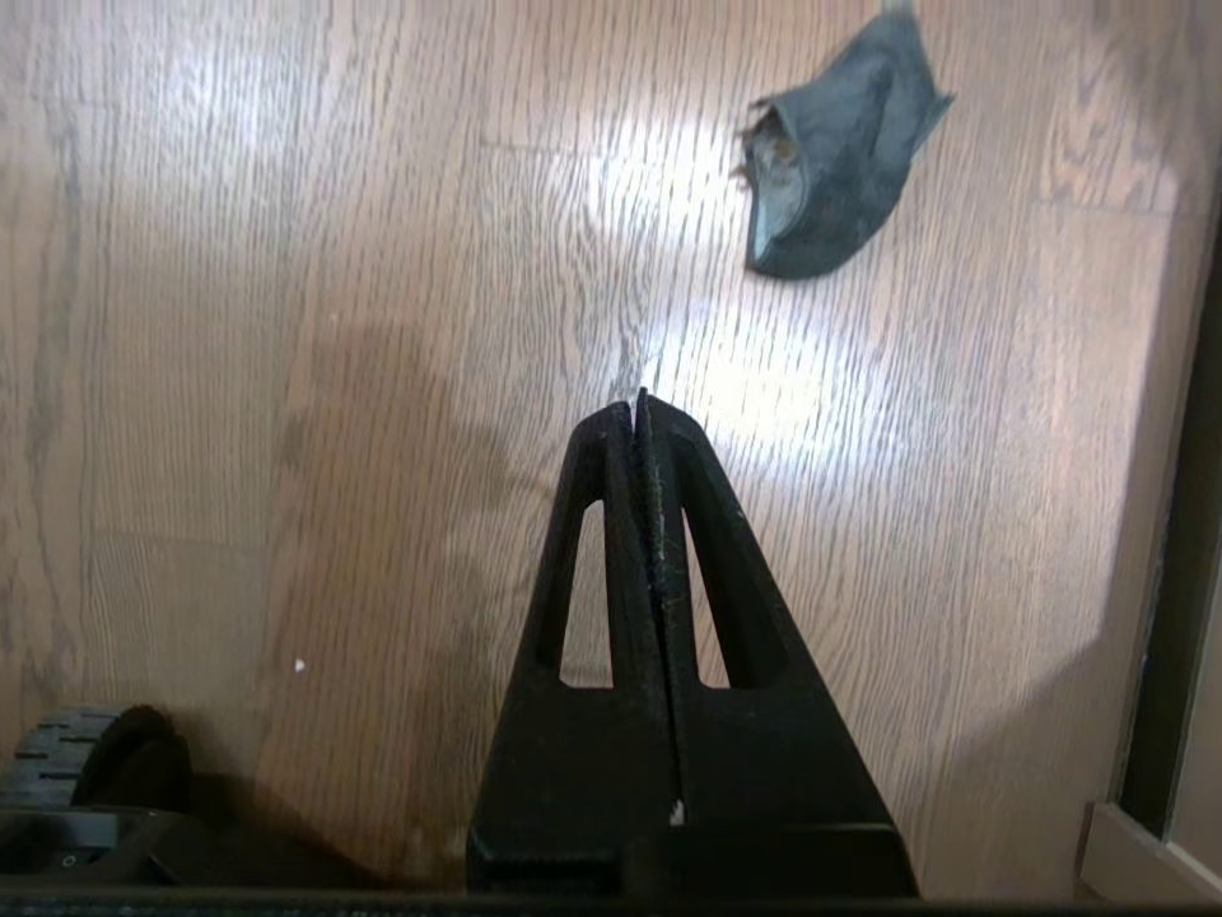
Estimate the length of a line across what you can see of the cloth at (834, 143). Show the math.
Physical span ≈ 10.2 cm
Edge pixels: (794, 87), (888, 218)
Apparent span = √((888 - 794)² + (218 - 87)²) = 161 px
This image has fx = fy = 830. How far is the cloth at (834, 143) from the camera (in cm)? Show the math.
Distance from the camera = focal length × physical span / apparent span = 830 × 10.2 / 161 = 52.6 cm
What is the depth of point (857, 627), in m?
0.588
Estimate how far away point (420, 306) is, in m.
0.575
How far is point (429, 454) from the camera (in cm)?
58.4
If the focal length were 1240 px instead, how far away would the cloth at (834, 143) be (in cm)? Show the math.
Distance from the camera = focal length × physical span / apparent span = 1240 × 10.2 / 161 = 78.6 cm
